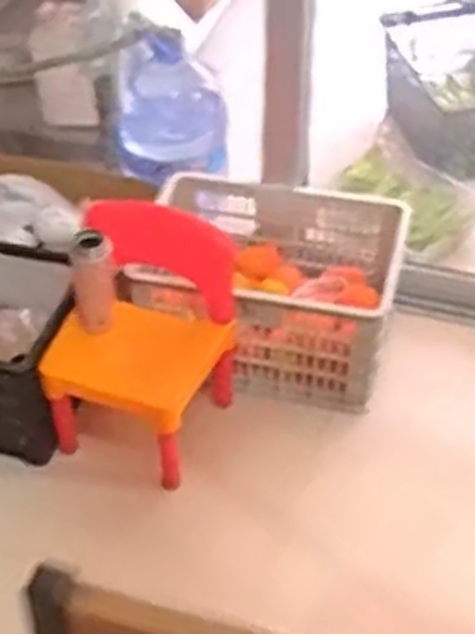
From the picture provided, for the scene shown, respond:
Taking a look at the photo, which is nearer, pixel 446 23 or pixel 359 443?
pixel 359 443

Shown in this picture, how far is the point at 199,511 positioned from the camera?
1.696m

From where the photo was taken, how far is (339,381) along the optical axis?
1.780 meters

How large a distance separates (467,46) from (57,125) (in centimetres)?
98.6

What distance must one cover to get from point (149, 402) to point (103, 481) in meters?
0.233

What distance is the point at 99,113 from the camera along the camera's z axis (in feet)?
6.778

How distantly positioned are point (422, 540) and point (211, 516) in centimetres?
35.0

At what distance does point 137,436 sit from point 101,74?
2.497ft

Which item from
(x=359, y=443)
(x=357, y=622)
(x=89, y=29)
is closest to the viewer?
(x=357, y=622)

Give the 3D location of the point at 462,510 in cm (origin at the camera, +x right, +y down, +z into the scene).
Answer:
(34.7, 30.2, 158.5)

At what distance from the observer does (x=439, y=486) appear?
163.3 cm

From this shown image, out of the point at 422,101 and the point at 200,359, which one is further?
the point at 422,101

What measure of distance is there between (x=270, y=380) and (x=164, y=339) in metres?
0.261

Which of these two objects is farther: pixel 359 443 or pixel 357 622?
pixel 359 443

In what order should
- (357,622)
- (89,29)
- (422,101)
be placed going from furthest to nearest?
1. (422,101)
2. (89,29)
3. (357,622)

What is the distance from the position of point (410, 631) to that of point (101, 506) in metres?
0.542

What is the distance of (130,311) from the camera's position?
5.513 ft

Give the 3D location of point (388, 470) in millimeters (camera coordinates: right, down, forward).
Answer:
(251, 258, 1691)

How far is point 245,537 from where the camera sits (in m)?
1.658

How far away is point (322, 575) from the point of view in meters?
1.587

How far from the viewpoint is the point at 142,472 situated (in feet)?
5.638

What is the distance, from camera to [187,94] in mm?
1997

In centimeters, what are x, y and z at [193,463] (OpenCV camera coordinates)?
(-7.9, 26.4, 178.0)
